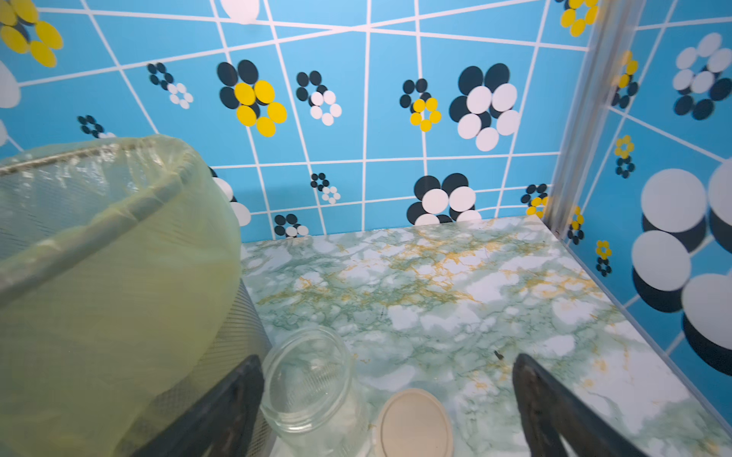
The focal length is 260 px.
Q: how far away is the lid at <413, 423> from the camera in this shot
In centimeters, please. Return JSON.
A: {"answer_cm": 27.3}
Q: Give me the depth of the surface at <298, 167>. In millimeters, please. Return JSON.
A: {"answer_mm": 506}
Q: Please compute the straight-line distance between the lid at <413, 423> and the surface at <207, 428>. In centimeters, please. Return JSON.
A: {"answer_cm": 25.8}
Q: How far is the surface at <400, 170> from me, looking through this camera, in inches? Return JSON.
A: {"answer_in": 20.2}
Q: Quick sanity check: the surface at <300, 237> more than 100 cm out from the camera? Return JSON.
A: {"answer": false}
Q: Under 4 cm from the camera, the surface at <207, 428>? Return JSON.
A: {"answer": false}
